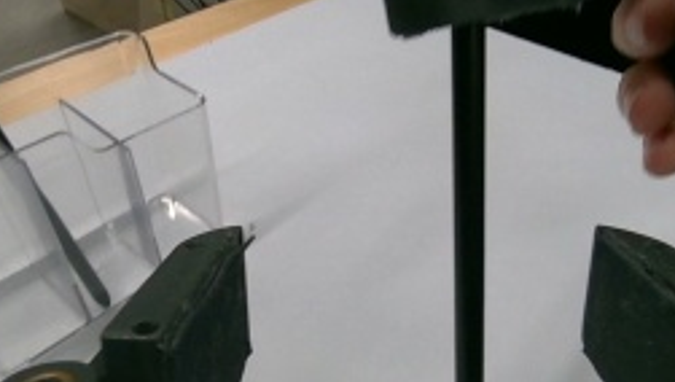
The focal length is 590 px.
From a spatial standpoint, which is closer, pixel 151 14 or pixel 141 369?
pixel 141 369

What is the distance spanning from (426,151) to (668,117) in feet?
0.772

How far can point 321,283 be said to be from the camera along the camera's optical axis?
300 mm

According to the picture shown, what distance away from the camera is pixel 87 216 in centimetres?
24.8

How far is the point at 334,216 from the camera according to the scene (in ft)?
1.118

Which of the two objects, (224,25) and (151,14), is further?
(151,14)

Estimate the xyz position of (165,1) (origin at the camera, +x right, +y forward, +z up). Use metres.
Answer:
(-0.481, 1.697, 0.529)

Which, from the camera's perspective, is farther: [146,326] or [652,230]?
[652,230]

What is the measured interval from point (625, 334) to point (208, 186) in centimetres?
23.8

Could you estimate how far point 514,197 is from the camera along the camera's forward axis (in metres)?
0.356

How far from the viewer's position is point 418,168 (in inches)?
14.92

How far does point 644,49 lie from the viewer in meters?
0.156

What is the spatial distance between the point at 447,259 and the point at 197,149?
142mm

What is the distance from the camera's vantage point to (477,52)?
0.118 meters

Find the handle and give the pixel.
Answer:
[469, 221]

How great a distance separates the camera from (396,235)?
1.080 ft

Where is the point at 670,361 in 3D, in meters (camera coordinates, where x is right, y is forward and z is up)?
(0.045, 0.076, -0.023)

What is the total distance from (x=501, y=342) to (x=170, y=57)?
354 mm
